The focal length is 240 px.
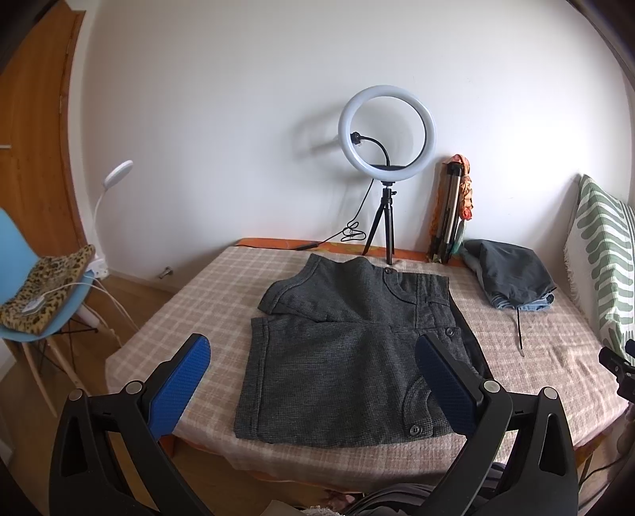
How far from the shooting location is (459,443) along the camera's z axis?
218 millimetres

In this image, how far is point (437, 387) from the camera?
0.254ft

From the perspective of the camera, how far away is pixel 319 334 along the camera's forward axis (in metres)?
0.400

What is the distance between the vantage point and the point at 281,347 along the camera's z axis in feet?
1.281

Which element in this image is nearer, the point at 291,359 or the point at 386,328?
the point at 291,359

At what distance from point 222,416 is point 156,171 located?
3.232ft

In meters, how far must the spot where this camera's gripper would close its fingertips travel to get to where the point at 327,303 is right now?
0.332

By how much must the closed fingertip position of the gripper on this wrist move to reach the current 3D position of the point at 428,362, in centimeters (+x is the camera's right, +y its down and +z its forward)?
(4.8, 0.7, -4.3)

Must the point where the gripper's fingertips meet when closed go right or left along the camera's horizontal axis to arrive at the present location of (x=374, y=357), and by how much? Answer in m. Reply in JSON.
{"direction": "right", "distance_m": 0.093}

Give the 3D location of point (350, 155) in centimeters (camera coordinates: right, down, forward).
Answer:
(9.1, -26.0, 55.8)

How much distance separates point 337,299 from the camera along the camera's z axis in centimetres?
48.4

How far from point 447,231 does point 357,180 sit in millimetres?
301

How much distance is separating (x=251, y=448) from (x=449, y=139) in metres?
0.821

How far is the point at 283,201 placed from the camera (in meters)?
0.780

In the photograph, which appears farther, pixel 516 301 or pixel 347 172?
pixel 347 172

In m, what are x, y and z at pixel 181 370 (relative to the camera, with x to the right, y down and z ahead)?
(-0.050, 0.042, 0.077)

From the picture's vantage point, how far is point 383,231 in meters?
0.735

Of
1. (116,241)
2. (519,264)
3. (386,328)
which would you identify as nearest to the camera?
(386,328)

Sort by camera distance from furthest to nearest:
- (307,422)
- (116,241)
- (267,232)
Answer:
(116,241) > (267,232) > (307,422)

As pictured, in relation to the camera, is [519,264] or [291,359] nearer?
[291,359]

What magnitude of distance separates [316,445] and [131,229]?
1.320 metres

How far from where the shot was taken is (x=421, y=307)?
1.535ft

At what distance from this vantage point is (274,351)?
1.251 feet

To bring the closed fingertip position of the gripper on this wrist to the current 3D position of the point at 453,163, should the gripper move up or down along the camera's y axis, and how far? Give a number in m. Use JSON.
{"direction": "up", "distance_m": 0.303}

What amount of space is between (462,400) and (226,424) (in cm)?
32.0

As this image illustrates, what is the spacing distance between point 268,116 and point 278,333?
2.064 ft

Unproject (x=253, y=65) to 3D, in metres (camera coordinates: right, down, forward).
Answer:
(-0.190, -0.624, 0.576)
